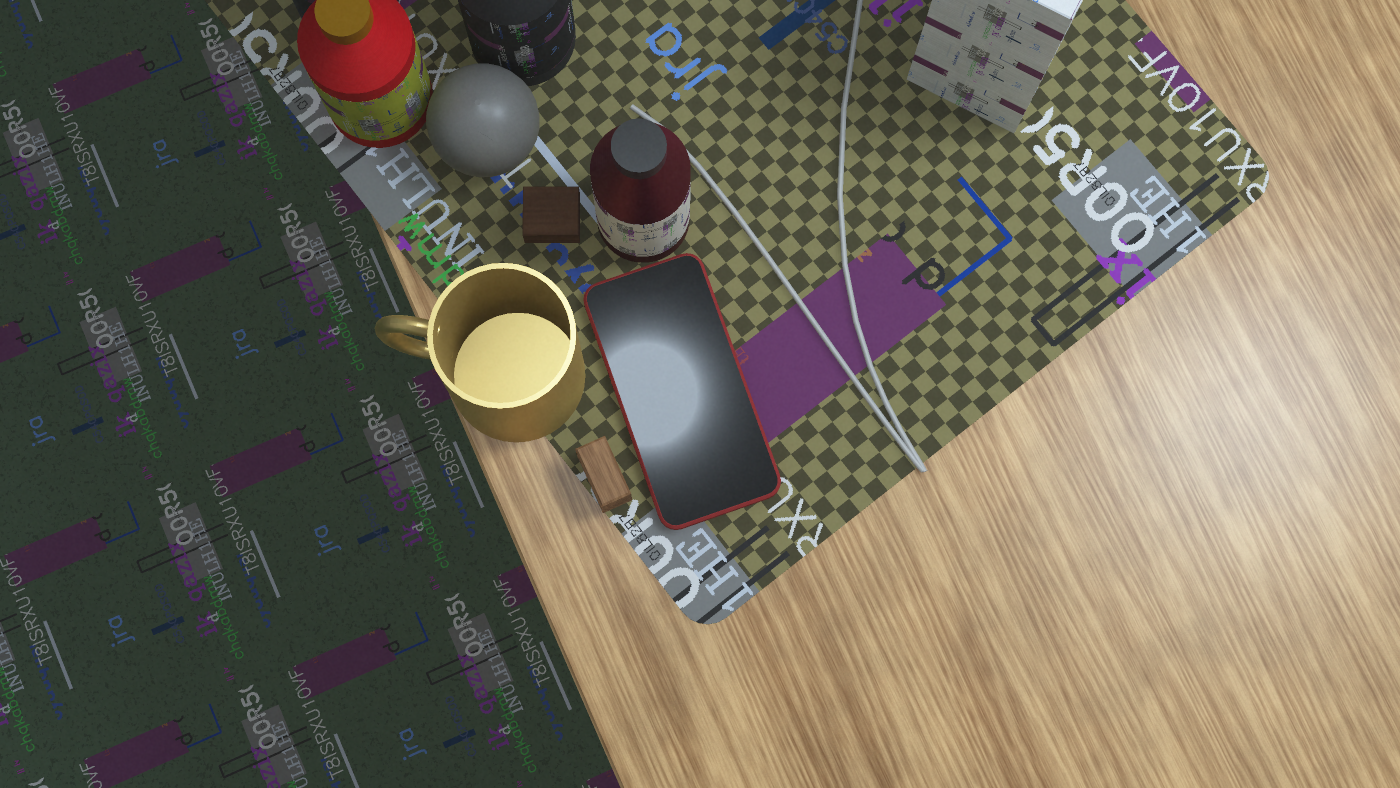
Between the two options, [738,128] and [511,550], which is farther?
[511,550]

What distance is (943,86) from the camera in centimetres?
125.4

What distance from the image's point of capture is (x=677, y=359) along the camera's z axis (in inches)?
48.53

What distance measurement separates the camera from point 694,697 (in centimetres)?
120.6

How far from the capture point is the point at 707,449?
48.15 inches

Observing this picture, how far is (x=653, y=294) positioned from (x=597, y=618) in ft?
0.637

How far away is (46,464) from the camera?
1.892 m

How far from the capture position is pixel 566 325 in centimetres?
119.7

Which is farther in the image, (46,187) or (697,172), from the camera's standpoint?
(46,187)

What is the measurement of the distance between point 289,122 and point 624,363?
0.832m

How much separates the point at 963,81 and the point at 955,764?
15.69 inches

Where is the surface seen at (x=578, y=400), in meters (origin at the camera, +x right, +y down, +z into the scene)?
(-0.071, 0.004, 1.229)

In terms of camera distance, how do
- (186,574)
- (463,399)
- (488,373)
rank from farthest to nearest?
(186,574) → (488,373) → (463,399)

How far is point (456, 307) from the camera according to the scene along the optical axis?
3.831ft

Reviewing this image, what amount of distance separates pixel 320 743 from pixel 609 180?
873mm

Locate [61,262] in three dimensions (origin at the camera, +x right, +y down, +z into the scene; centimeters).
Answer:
(-58.9, -12.1, 192.7)

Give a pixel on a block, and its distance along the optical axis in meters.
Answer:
(551,214), 1.237 meters

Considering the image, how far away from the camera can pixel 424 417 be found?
190.3 cm
